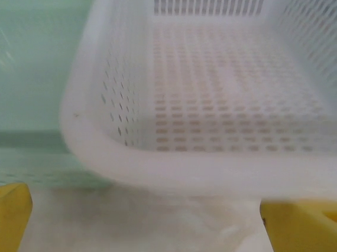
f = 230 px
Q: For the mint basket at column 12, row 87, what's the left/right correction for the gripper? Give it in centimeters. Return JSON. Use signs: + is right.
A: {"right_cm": -16.4}
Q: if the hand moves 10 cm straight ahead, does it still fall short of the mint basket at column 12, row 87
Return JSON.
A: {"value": true}
